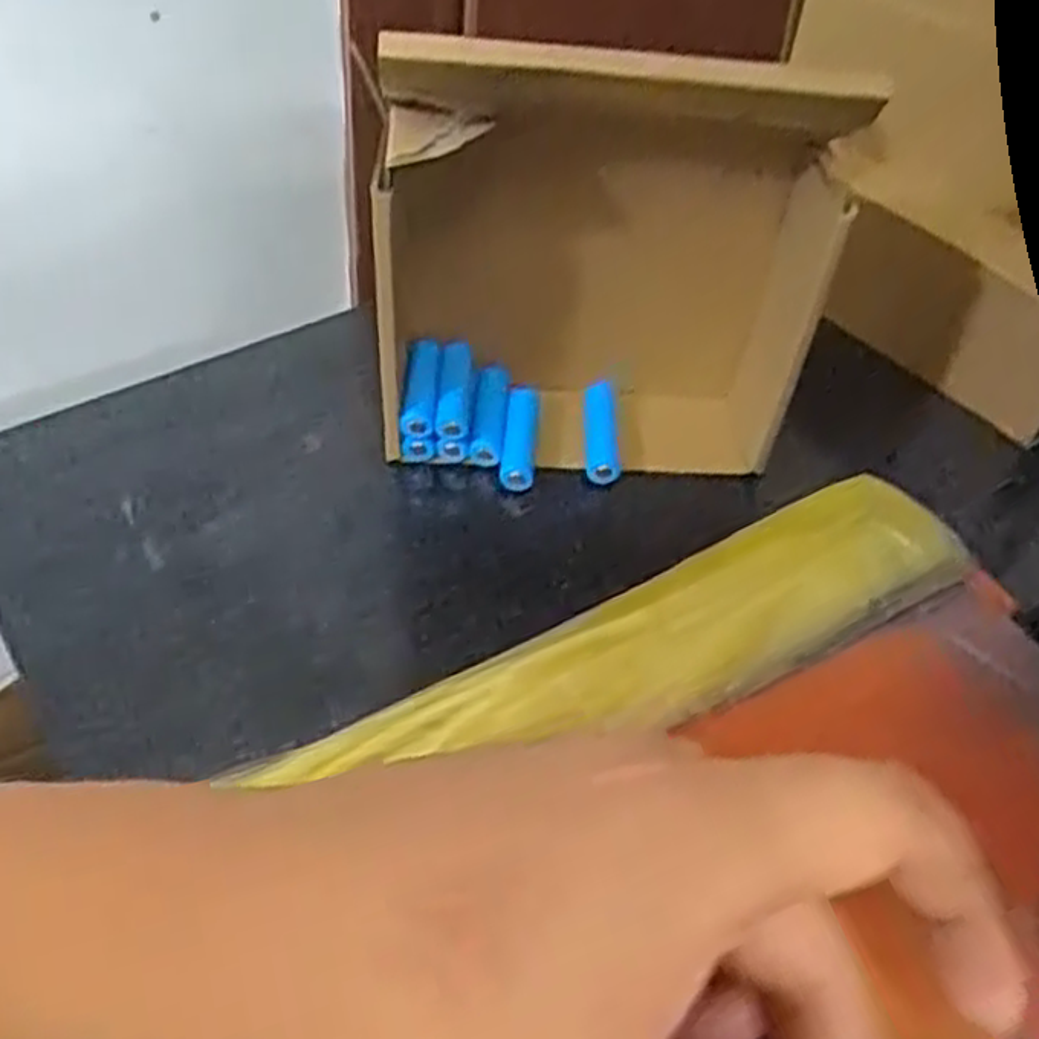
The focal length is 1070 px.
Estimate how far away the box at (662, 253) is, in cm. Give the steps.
Edges: (372, 214), (857, 214)
True size ≈ 18.8 cm
Size in pixels = 857 − 372 = 485 px
Depth = focal length × true size / size in pixels = 1070 × 18.8 / 485 = 41.5 cm
